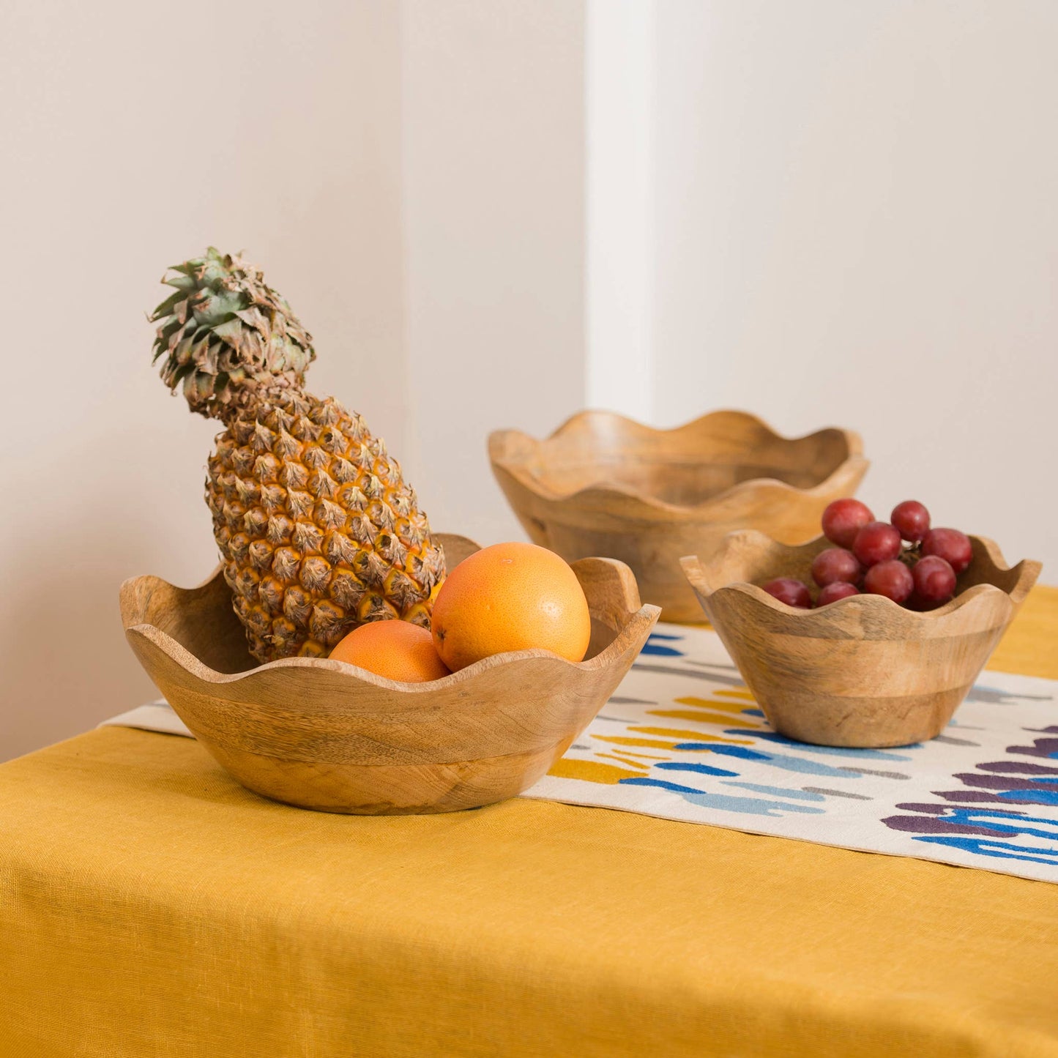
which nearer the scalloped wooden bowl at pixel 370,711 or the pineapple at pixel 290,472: The scalloped wooden bowl
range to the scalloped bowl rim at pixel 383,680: 90.4 cm
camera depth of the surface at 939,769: 107.9 cm
